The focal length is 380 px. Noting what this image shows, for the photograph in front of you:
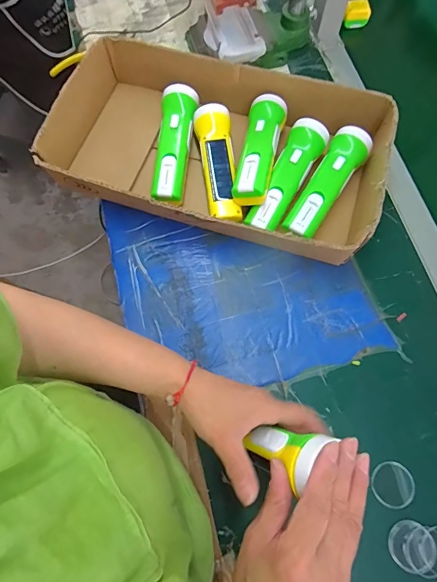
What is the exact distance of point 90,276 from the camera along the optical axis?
4.268 ft

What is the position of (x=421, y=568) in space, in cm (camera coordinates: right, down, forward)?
(21.0, 28.8, 39.5)

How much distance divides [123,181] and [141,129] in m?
0.091

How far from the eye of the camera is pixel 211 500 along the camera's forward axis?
41.8cm

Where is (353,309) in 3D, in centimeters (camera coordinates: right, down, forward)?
(17.3, 2.3, 49.0)

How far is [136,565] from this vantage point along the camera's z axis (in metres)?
0.231

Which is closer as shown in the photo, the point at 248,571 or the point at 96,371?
the point at 248,571

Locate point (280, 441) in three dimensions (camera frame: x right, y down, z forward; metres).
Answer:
(0.053, 0.129, 0.327)

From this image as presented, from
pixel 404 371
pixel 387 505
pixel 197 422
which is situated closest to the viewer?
pixel 197 422

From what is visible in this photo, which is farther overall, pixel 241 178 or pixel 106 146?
pixel 106 146

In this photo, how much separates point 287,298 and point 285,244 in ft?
0.249

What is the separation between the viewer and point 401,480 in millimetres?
424

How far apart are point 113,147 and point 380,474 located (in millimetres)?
558

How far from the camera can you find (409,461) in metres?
0.432

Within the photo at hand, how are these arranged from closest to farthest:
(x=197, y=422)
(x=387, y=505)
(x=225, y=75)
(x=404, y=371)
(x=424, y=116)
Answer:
(x=197, y=422)
(x=387, y=505)
(x=404, y=371)
(x=225, y=75)
(x=424, y=116)

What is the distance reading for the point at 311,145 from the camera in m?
0.518

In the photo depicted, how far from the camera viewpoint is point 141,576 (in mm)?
225

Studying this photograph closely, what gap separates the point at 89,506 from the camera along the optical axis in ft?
0.725

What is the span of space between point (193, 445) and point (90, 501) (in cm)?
21.8

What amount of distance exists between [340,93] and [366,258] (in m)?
0.226

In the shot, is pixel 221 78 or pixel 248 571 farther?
pixel 221 78

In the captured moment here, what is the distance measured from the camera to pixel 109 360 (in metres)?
0.333

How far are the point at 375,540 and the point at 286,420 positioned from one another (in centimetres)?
19.8
